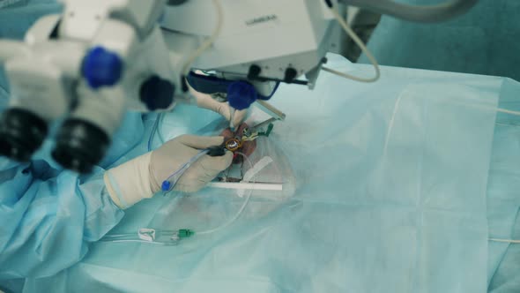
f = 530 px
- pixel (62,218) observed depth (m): 0.833
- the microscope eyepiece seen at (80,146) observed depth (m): 0.492
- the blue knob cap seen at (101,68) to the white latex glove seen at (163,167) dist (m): 0.396
